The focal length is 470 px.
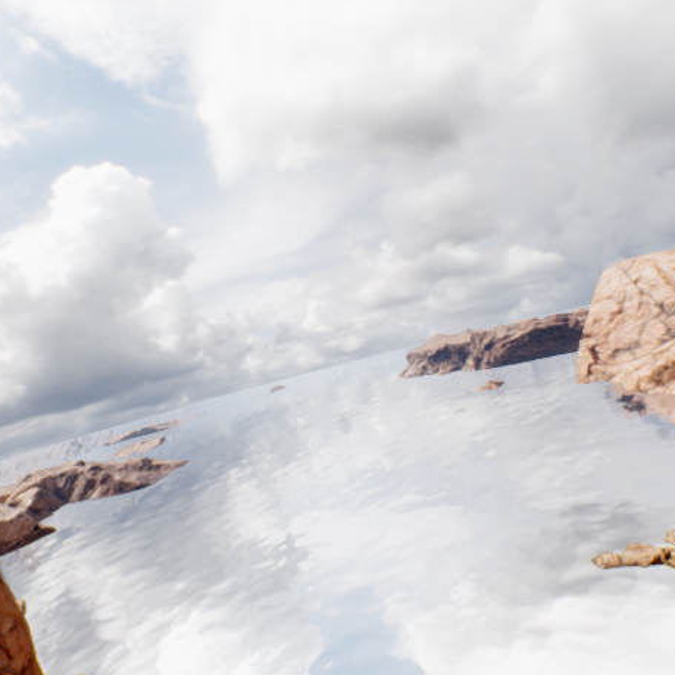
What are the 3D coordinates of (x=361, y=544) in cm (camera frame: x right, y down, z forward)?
(258, 2744, 6465)

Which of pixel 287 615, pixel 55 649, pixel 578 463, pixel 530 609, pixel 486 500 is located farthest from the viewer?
pixel 578 463

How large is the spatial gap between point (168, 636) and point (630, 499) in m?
55.7

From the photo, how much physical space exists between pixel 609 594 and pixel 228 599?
133 ft

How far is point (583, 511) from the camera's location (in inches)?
2355

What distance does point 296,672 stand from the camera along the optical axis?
42.5 meters

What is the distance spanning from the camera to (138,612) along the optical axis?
60142 millimetres

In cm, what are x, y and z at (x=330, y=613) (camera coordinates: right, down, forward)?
(-119, 2842, 5024)

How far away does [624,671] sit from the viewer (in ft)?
117

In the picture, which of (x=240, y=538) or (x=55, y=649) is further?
(x=240, y=538)

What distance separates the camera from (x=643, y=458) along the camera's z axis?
233 feet

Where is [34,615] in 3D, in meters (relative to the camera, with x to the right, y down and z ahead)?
(-44.28, 40.18, 66.52)

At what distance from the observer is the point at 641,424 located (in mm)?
85450

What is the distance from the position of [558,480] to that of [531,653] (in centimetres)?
3568

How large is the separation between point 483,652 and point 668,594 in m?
16.0

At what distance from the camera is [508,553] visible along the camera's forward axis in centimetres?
5411

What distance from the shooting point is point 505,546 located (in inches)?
2197

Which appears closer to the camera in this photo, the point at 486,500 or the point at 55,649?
the point at 55,649

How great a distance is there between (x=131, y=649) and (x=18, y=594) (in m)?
39.4

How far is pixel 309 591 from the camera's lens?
55578 mm

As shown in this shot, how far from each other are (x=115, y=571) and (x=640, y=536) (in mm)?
73532

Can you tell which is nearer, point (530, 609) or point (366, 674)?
point (366, 674)

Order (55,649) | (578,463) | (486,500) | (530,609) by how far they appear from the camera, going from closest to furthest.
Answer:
(530,609) < (55,649) < (486,500) < (578,463)
